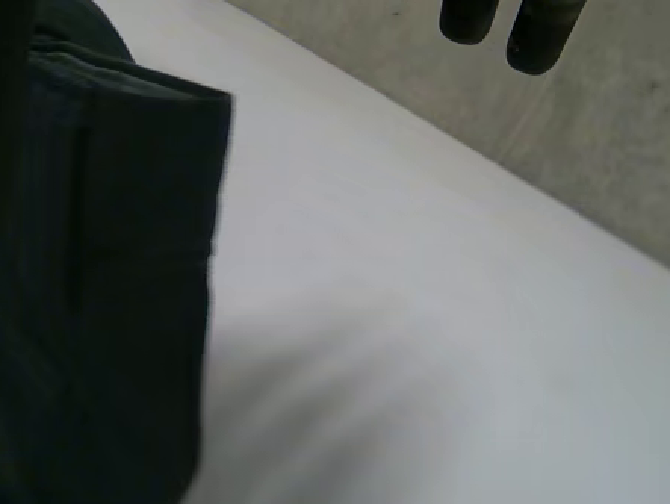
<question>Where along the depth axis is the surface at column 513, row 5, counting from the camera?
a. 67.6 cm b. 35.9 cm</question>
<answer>a. 67.6 cm</answer>
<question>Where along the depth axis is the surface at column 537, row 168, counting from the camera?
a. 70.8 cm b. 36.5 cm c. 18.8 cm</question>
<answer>a. 70.8 cm</answer>
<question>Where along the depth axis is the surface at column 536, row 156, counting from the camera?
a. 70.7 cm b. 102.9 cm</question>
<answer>a. 70.7 cm</answer>
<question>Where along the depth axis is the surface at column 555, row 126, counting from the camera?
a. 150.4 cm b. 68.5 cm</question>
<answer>b. 68.5 cm</answer>
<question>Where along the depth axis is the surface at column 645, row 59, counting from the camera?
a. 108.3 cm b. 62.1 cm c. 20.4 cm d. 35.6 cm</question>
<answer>b. 62.1 cm</answer>
